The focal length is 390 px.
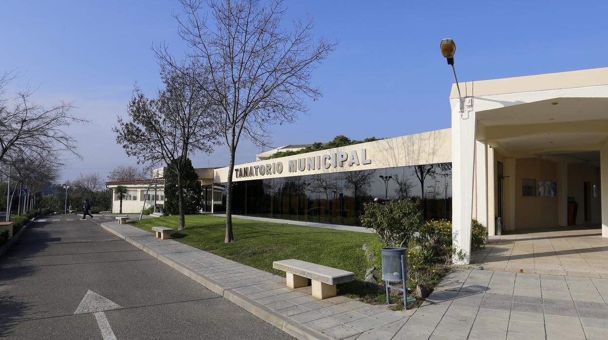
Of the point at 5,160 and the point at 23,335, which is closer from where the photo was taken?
the point at 23,335

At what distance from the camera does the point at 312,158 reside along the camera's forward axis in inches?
918

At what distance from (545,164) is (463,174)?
39.3ft

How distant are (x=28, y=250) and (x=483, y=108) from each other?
15858 millimetres

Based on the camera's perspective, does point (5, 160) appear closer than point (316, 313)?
No

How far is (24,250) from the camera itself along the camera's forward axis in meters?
14.2

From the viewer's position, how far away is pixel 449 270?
27.6 ft

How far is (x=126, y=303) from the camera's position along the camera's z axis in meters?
6.98

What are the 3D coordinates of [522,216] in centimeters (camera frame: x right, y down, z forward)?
(956, 202, 1697)

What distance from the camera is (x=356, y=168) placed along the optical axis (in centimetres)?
1984

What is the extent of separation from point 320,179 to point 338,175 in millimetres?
1726

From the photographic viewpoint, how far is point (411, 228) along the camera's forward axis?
861 centimetres

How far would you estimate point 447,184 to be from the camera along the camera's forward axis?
1547 cm

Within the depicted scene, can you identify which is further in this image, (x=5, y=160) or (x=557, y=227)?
(x=557, y=227)

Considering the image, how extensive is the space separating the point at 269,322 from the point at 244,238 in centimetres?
830

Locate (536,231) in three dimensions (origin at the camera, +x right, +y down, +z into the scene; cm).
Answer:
(932, 247, 1554)

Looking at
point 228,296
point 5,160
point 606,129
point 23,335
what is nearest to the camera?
point 23,335

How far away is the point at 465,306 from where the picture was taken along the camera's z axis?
6.00 meters

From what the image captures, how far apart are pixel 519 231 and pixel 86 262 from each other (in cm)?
1594

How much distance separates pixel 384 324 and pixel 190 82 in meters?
12.4

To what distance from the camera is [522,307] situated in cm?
584

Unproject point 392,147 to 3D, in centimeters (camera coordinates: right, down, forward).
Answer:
(406, -101, 1767)

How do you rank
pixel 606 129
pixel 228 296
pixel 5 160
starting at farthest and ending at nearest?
pixel 5 160 → pixel 606 129 → pixel 228 296
